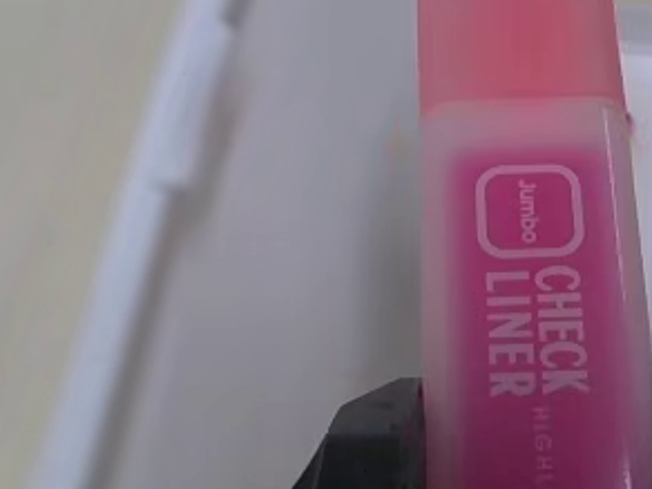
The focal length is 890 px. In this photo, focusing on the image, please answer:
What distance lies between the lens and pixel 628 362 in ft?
0.268

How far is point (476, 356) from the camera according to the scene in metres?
0.084

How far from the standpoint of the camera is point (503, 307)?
85 mm

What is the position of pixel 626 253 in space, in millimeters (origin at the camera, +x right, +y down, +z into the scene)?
(31, 1, 87)

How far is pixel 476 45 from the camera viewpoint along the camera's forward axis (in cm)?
10.3

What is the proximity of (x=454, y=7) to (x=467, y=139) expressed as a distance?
20 mm

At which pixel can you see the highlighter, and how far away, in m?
(532, 327), 0.084 m

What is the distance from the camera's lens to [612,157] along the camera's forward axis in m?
0.093

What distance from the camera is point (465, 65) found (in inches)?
3.98

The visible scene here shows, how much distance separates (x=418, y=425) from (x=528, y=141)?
0.108ft

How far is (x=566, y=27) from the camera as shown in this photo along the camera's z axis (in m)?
0.102

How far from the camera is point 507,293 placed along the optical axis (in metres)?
0.086

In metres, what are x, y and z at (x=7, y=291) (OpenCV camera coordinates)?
(-0.078, 0.012, 0.233)
